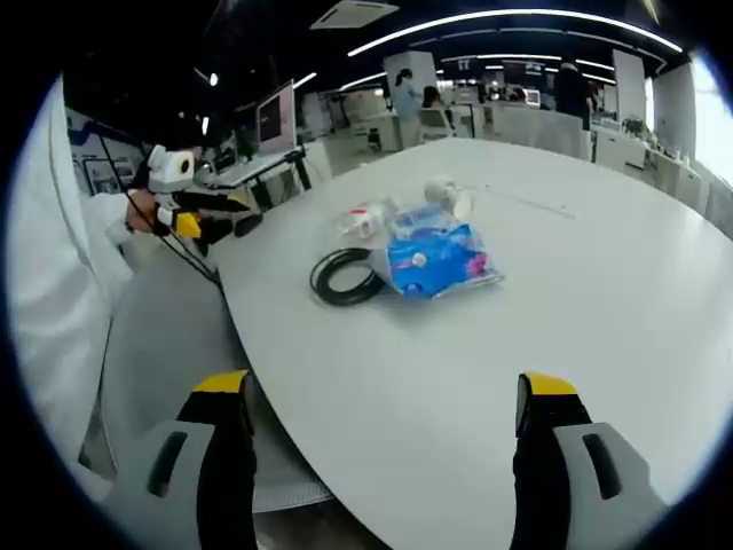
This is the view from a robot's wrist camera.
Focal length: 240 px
What depth would a depth sensor at the camera report for pixel column 482, row 444?
Answer:
~152 mm
What depth would a depth sensor at the camera report for pixel column 368, row 146?
Answer:
~4513 mm
What depth would a depth sensor at the camera report for pixel column 546, row 100?
Answer:
~2022 mm
What depth would a depth sensor at the camera report for pixel column 446, row 252?
Answer:
~305 mm
What depth would a depth sensor at the camera report for pixel column 263, row 111?
Answer:
~734 mm
What depth would a depth sensor at the camera report for pixel column 219, row 325?
Answer:
~329 mm
